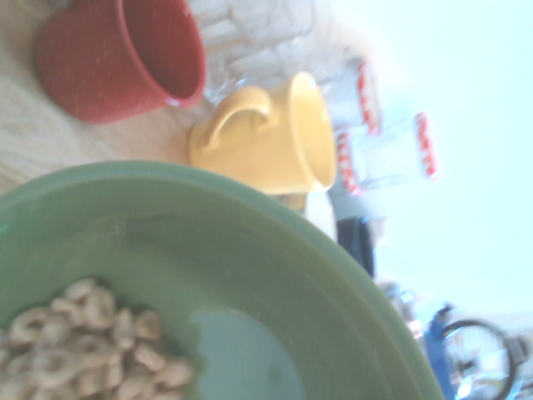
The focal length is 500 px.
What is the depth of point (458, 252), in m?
0.656
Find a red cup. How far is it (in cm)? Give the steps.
Pixel: (117, 57)
Opposite edges: (35, 62), (205, 62)
Size in pixels = 205 - 35 = 170 px
True size: about 11.0 cm
Depth = focal length * true size / size in pixels = 500 * 11.0 / 170 = 32.4 cm
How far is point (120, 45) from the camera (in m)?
0.292
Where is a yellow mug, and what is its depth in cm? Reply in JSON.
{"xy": [266, 142], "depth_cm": 38.6}
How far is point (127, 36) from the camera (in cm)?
29.4
